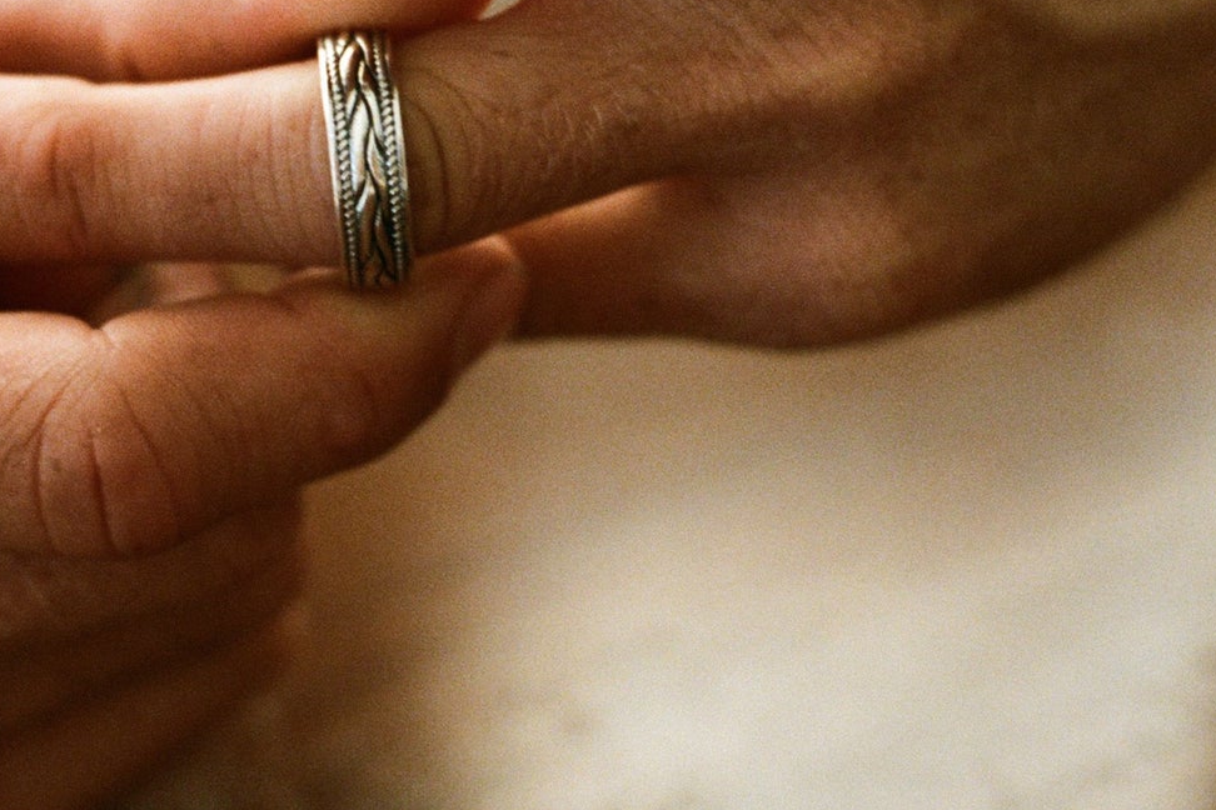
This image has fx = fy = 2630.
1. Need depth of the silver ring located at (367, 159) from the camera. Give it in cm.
22.4 cm
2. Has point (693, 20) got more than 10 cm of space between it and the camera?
yes
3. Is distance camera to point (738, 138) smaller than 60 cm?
yes
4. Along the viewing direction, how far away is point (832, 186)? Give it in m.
0.247 m
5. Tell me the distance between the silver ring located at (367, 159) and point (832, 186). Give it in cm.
4.9 cm
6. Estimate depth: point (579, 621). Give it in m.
0.286 m
